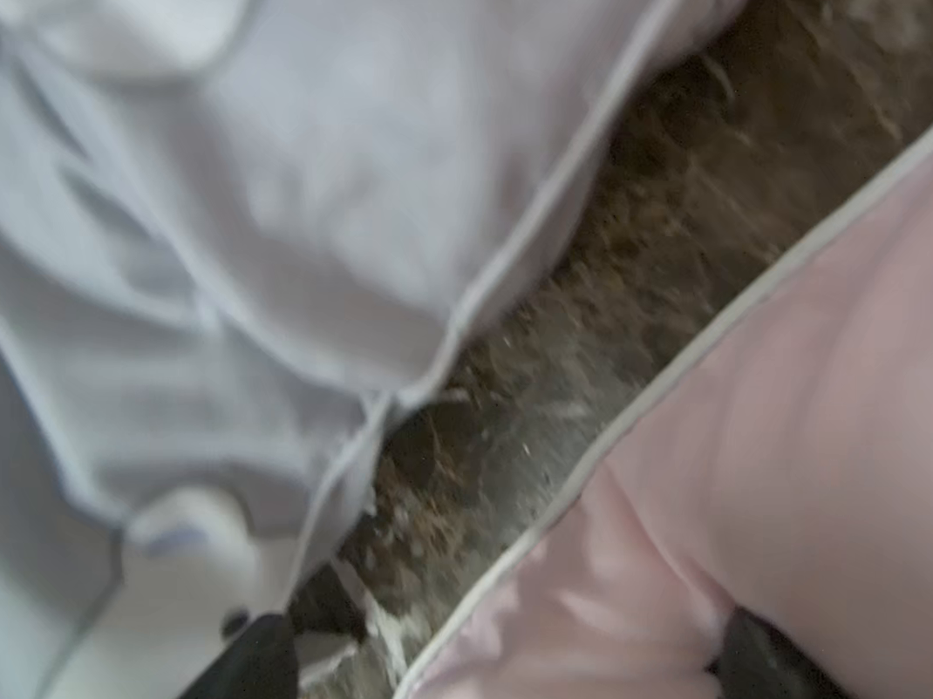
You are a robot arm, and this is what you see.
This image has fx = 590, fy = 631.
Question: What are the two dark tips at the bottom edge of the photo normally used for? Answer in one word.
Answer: Gripping

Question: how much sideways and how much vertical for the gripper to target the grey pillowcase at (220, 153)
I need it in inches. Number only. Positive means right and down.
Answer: (-1.6, -2.7)

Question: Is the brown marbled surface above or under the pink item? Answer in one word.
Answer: Under

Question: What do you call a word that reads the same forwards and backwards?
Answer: A palindrome

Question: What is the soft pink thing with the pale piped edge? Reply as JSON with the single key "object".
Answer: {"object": "cloth"}

